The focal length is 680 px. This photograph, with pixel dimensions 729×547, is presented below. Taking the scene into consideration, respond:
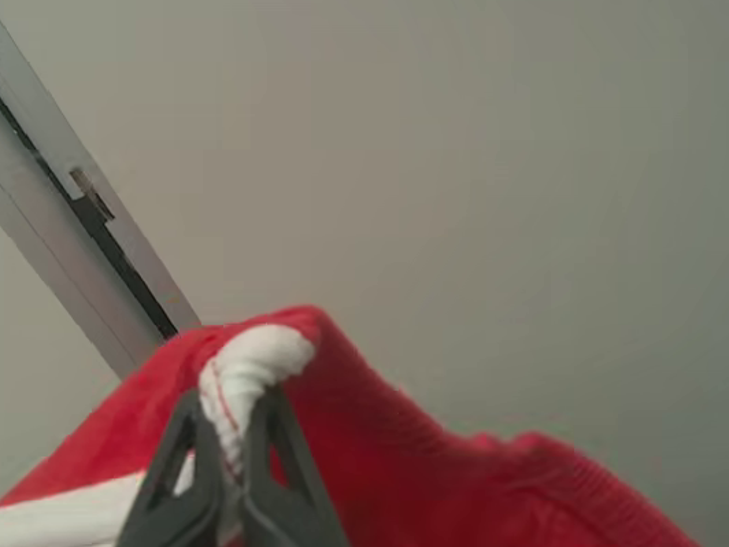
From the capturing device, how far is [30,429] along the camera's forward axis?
42.3 cm

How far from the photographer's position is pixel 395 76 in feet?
1.073

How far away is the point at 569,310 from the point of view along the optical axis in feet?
1.193

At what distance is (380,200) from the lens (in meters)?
0.350

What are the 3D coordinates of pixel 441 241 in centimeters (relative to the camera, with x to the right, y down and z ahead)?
(3.7, -1.5, 35.6)

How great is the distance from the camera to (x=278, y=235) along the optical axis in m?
0.362

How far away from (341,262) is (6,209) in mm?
197

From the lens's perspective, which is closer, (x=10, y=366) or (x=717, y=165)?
(x=717, y=165)

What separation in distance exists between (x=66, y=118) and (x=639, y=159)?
27.9cm

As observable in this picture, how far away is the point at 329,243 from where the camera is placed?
36.1cm

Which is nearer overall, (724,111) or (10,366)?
(724,111)

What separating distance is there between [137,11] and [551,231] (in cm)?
22.5

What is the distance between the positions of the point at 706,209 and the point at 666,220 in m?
0.016

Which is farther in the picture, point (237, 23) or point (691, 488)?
point (691, 488)

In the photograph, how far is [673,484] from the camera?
39.7 centimetres

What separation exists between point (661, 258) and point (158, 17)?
26.3 cm

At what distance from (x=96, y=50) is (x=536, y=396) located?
0.293 metres

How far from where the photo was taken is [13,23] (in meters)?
0.332

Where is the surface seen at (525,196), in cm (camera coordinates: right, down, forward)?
(7.3, -3.5, 34.3)

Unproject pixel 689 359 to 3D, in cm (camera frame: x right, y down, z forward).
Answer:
(15.8, 4.4, 36.7)

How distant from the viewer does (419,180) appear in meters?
0.344
